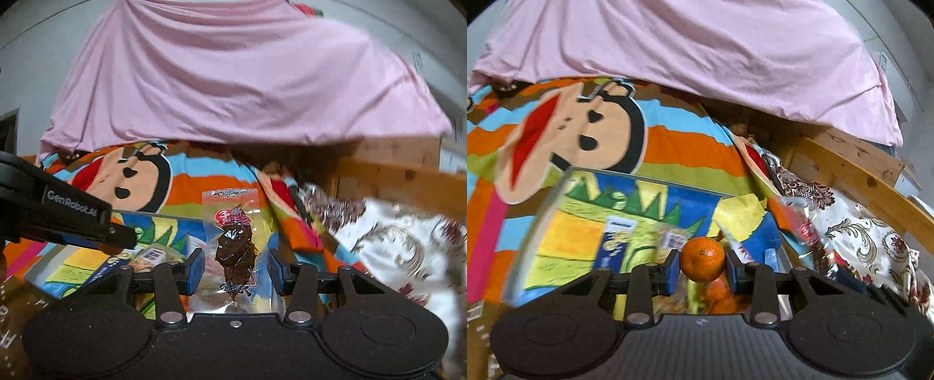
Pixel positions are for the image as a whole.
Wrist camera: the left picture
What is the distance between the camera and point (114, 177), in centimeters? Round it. I'd say 47 cm.
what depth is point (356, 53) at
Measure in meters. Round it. It's roughly 0.49 m from the lens.
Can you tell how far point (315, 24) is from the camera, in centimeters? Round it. Point (315, 24) sits about 51 cm away.
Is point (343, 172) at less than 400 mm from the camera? no
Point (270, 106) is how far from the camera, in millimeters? About 568 mm from the camera.
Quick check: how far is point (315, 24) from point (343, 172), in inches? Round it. Roughly 20 in in a straight line.
